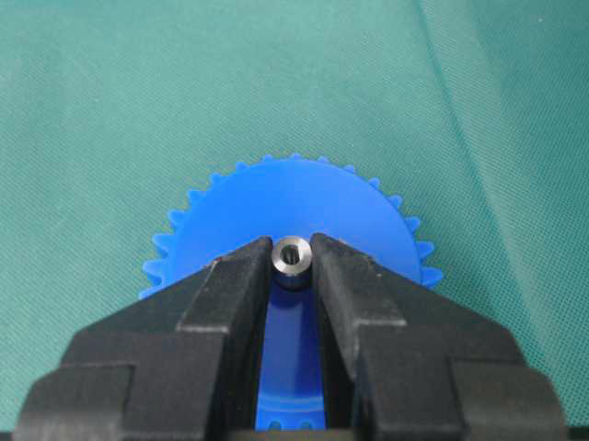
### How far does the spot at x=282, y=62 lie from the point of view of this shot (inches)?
8.8 in

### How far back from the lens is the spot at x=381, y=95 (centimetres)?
21.6 cm

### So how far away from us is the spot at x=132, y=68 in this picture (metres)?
0.222 m

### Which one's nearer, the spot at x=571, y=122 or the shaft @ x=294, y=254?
The shaft @ x=294, y=254

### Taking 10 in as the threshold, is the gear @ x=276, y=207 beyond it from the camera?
No

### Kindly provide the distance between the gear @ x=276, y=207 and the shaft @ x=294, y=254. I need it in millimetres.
17 mm

